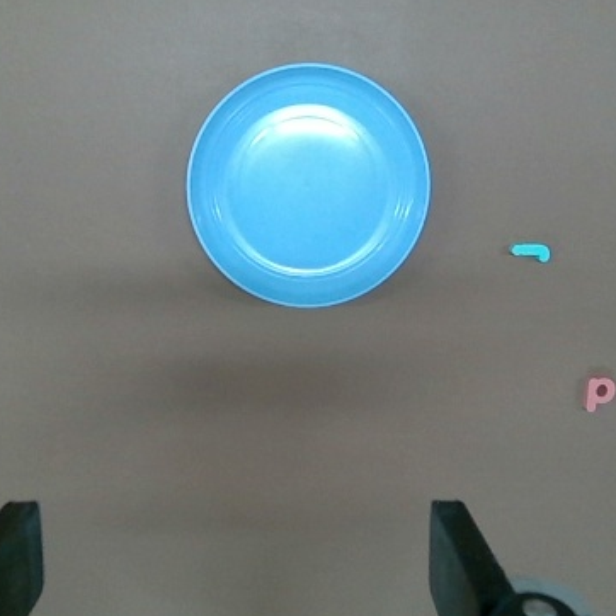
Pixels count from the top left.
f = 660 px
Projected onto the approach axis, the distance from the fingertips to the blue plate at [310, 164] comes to 393mm.
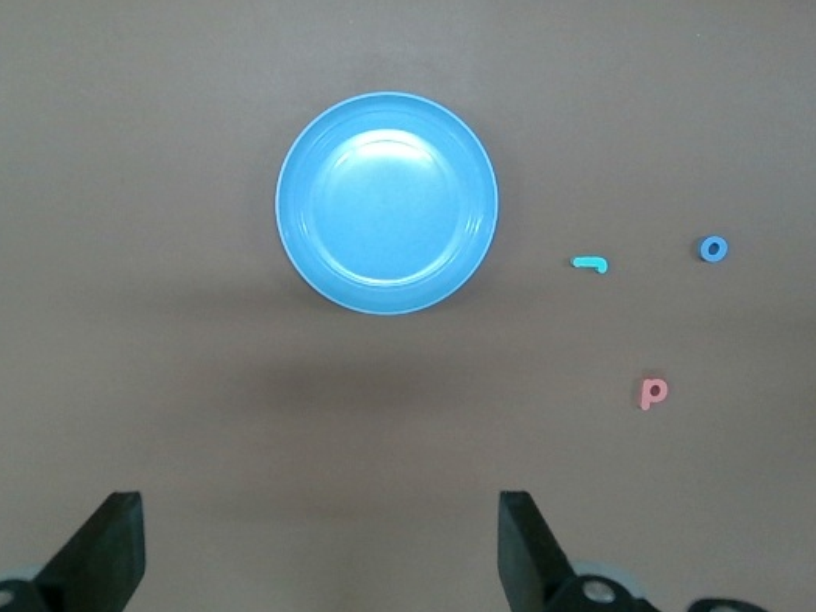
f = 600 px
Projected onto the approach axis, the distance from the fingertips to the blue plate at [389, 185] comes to 393mm.
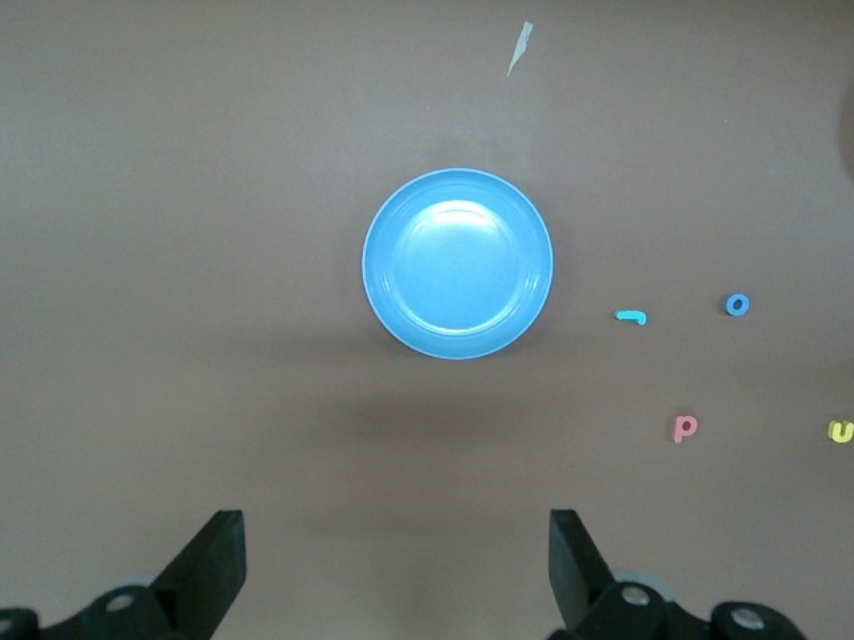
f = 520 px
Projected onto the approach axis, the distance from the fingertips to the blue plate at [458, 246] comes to 393mm.
